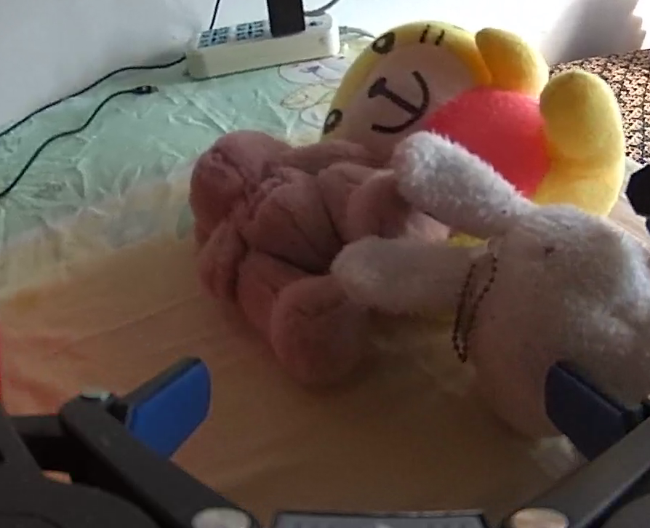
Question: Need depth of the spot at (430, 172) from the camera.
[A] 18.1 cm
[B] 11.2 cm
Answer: A

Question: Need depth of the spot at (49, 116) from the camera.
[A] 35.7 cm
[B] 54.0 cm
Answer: B

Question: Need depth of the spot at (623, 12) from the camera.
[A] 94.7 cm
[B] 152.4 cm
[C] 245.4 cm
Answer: A

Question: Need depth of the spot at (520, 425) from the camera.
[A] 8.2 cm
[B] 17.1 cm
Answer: B

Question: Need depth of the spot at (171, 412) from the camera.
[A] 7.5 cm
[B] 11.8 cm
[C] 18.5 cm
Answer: B

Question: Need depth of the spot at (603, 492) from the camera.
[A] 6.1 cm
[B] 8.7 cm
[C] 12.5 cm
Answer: A

